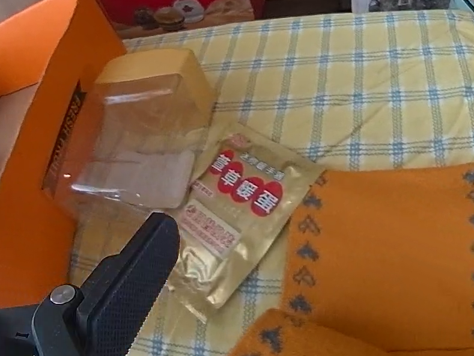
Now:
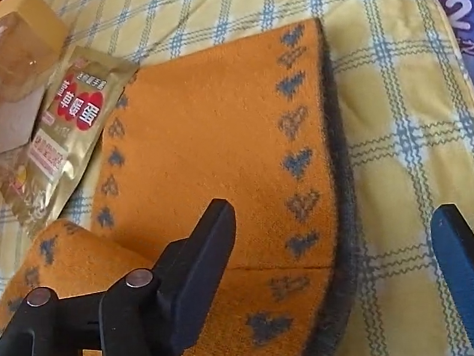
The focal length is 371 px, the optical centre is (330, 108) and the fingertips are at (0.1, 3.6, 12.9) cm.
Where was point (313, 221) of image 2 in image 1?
out of view
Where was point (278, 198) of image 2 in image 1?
[466, 300]
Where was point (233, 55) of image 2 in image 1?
[426, 182]
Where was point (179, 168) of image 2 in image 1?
[379, 270]
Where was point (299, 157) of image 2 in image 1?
out of view
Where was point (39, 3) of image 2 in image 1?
[195, 66]
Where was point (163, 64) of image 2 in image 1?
[352, 173]
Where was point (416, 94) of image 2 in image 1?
out of view
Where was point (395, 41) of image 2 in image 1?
out of view
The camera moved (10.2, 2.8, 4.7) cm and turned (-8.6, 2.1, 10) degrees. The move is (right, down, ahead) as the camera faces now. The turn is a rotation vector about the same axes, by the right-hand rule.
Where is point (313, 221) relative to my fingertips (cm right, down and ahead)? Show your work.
Match in image 1: out of view, so can't triangulate
Depth by eye ≈ 13.1 cm
Right of the camera = (x − centre x) × depth ÷ focal length = (313 − 330) × 13.1 ÷ 371 = -0.6 cm
Down from the camera = (y − centre y) × depth ÷ focal length = (221 − 108) × 13.1 ÷ 371 = 4.0 cm
From the fingertips = (right, down, depth) − fingertips = (-0.6, 4.0, 13.1) − (0.1, 3.6, 12.9) = (-0.7, 0.4, 0.2) cm
Between the fingers? yes
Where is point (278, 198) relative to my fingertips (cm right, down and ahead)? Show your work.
Match in image 1: (466, 300)
Lens distortion: too large to triangulate
Depth by eye ≈ 13.9 cm
Right of the camera = (x − centre x) × depth ÷ focal length = (278 − 330) × 13.9 ÷ 371 = -1.9 cm
Down from the camera = (y − centre y) × depth ÷ focal length = (198 − 108) × 13.9 ÷ 371 = 3.4 cm
From the fingertips = (right, down, depth) − fingertips = (-1.9, 3.4, 13.9) − (0.1, 3.6, 12.9) = (-2.0, -0.2, 1.0) cm
Between the fingers? maybe
